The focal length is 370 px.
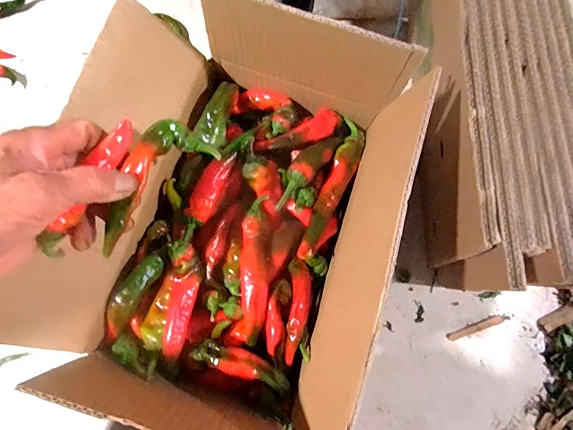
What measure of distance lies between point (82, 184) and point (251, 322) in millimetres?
170

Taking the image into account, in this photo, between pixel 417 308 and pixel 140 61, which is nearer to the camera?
pixel 140 61

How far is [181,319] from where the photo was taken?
30.2 centimetres

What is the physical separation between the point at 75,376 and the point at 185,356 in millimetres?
94

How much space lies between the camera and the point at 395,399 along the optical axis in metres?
0.589

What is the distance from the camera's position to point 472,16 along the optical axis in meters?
0.310

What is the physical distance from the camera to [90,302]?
30.3 cm

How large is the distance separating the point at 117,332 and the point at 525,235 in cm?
33.5

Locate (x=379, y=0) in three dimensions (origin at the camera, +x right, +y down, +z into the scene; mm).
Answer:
(160, -369, 644)

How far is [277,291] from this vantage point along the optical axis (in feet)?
1.074

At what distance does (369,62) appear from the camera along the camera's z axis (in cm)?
30.4

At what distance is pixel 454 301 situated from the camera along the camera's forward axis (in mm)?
619

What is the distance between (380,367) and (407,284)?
0.141 metres

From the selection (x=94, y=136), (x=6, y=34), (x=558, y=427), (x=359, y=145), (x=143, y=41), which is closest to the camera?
(x=94, y=136)

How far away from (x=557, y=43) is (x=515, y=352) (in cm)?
49.0

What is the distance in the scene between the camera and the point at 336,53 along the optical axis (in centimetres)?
30.7

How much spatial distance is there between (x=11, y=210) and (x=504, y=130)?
13.15 inches

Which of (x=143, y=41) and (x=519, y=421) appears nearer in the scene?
(x=143, y=41)

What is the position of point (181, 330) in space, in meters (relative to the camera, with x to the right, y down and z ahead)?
(-0.084, 0.093, 0.301)

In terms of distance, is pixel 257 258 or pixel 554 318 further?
pixel 554 318

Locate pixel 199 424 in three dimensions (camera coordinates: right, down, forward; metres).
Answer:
(-0.074, 0.179, 0.319)

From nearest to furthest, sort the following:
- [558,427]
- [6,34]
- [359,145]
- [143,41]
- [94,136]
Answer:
[94,136] → [143,41] → [359,145] → [558,427] → [6,34]

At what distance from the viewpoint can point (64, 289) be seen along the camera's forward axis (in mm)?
291
